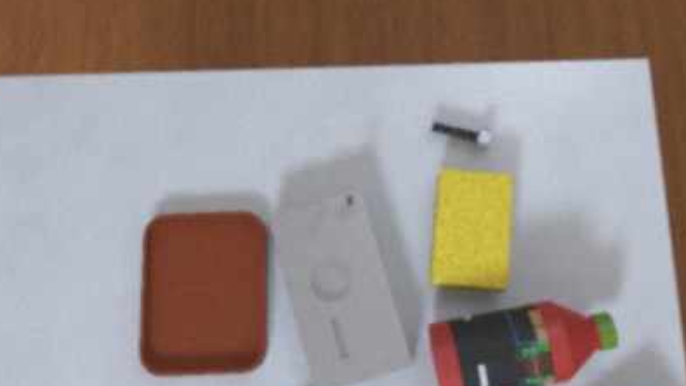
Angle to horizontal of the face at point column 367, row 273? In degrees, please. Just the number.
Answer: 0
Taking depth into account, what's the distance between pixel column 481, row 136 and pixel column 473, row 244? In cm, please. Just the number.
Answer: 9.9
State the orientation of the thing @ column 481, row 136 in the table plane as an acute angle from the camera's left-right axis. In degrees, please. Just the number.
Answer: 15
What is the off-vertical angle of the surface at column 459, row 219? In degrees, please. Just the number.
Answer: 90
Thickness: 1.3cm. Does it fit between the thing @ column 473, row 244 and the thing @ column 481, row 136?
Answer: yes
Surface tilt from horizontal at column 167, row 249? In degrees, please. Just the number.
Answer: 0
